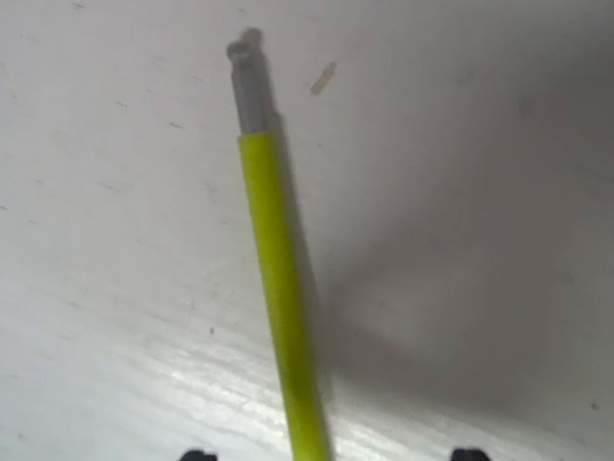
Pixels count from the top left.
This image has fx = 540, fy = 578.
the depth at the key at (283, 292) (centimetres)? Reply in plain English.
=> The depth of the key at (283, 292) is 12.2 cm.
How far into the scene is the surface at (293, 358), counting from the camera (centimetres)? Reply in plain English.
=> Seen from the camera, the surface at (293, 358) lies at a depth of 12.5 cm.
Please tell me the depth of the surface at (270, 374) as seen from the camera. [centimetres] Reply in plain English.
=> The distance from the camera to the surface at (270, 374) is 12.9 cm.
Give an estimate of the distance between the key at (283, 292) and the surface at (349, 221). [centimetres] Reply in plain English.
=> The distance separating the key at (283, 292) and the surface at (349, 221) is roughly 2.1 cm.
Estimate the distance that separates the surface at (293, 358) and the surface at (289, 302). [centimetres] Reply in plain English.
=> The surface at (293, 358) and the surface at (289, 302) sit about 1.2 cm from each other.
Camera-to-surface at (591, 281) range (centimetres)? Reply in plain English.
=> The camera depth at the surface at (591, 281) is 11.2 cm.
